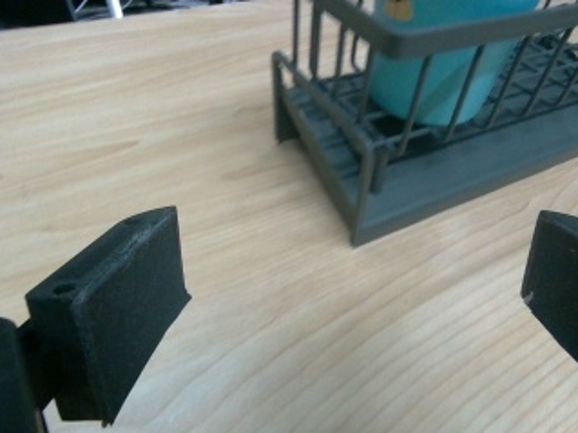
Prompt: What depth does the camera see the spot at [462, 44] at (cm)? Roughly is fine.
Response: ~13 centimetres

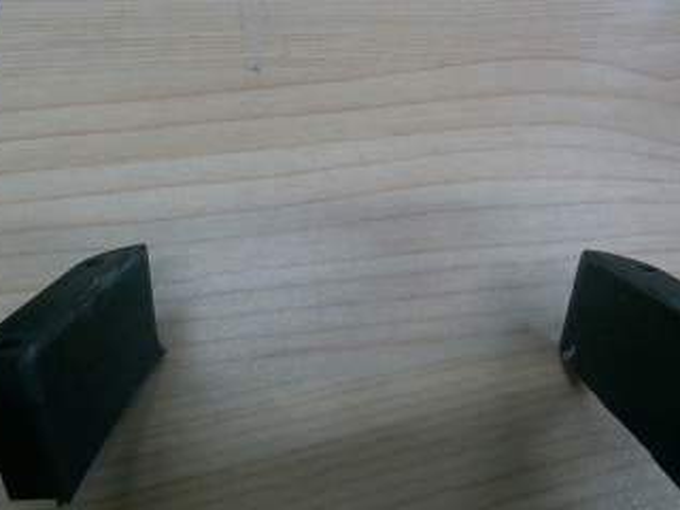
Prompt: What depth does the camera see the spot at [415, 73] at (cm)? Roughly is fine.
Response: ~13 centimetres

